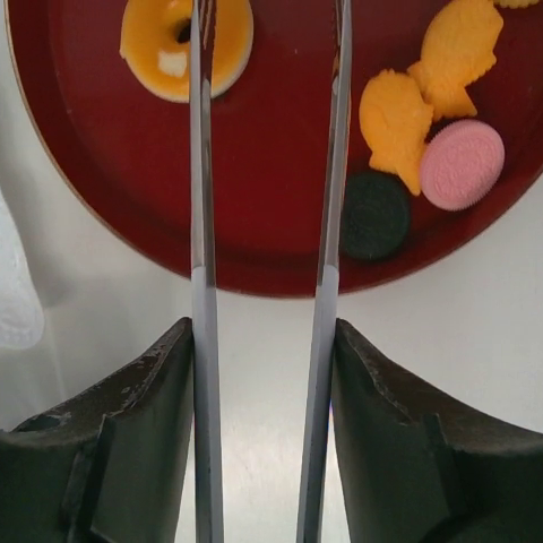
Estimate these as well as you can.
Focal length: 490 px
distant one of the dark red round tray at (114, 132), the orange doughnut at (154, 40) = dark red round tray
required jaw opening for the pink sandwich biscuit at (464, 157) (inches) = 2
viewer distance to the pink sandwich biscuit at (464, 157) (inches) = 10
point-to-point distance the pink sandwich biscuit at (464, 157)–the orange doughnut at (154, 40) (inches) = 7
